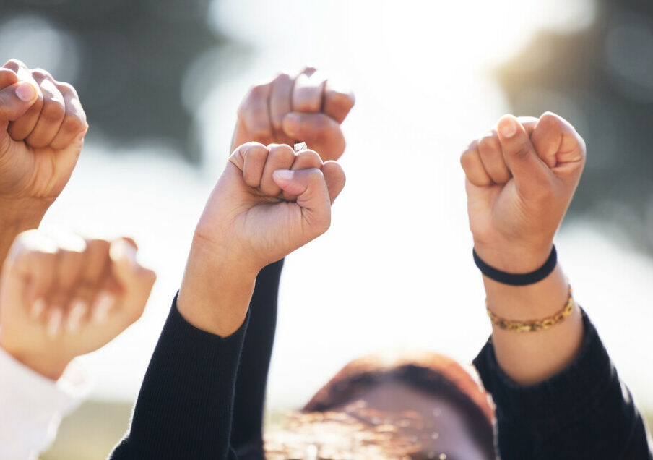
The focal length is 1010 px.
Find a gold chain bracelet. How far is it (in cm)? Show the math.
Pixel: (534, 322)
Edge pixels: (492, 323), (573, 310)
Span in the image = √((573 − 492)² + (323 − 310)²) = 82 px
Real span ≈ 6.0 cm
Distance from the camera = focal length × real span / span in the image = 1010 × 6.0 / 82 = 73.9 cm
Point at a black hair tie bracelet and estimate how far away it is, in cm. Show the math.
Pixel: (517, 276)
Edge pixels: (481, 272), (552, 270)
Span in the image = √((552 − 481)² + (272 − 270)²) = 71 px
Real span ≈ 5.2 cm
Distance from the camera = focal length × real span / span in the image = 1010 × 5.2 / 71 = 74.0 cm
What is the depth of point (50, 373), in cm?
56.7
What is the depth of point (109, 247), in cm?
56.5
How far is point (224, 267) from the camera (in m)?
0.62
